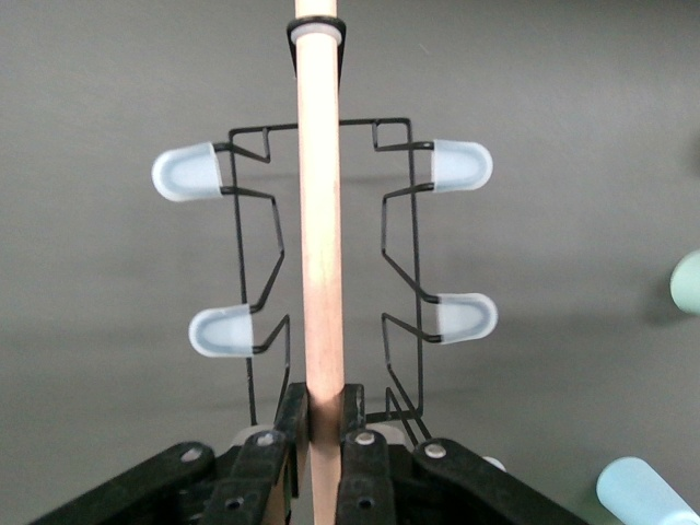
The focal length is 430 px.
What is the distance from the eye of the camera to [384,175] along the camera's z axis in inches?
17.88

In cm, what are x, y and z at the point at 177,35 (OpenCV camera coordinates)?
(-17.4, -22.9, 41.5)

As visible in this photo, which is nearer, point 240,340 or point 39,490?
point 240,340

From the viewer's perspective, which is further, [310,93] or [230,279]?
[230,279]

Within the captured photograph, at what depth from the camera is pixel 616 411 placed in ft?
1.711

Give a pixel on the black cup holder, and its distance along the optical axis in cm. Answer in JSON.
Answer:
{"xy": [412, 238], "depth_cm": 46.6}

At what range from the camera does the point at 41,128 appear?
416 millimetres

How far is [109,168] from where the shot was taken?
42.8 cm

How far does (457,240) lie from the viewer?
1.547ft

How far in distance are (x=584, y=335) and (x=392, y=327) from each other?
234mm

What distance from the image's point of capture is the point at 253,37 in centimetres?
42.2

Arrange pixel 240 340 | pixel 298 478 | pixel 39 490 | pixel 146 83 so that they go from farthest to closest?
1. pixel 39 490
2. pixel 146 83
3. pixel 240 340
4. pixel 298 478

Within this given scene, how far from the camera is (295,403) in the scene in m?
0.146

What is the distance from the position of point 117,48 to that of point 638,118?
0.555 meters

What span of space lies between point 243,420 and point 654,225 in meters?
0.527

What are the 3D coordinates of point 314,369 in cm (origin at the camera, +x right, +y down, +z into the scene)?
(-1.4, 3.6, 15.0)

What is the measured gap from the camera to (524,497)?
0.302 feet

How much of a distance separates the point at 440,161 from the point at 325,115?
0.167 ft
